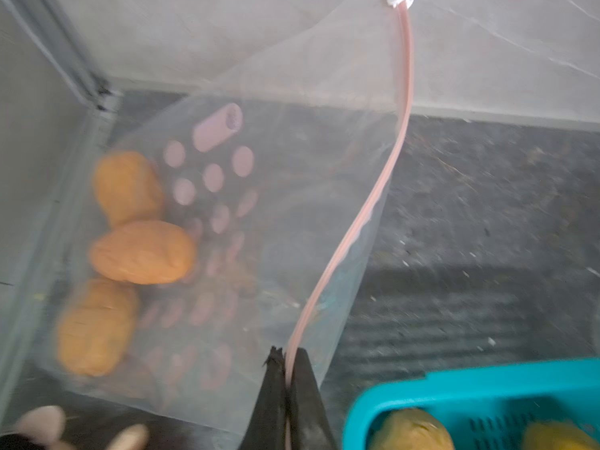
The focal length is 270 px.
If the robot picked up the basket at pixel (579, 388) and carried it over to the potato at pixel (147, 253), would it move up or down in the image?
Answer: Up
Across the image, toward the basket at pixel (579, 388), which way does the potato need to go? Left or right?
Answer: Right
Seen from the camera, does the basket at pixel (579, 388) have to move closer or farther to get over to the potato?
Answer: Farther
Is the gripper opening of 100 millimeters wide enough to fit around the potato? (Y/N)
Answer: Y
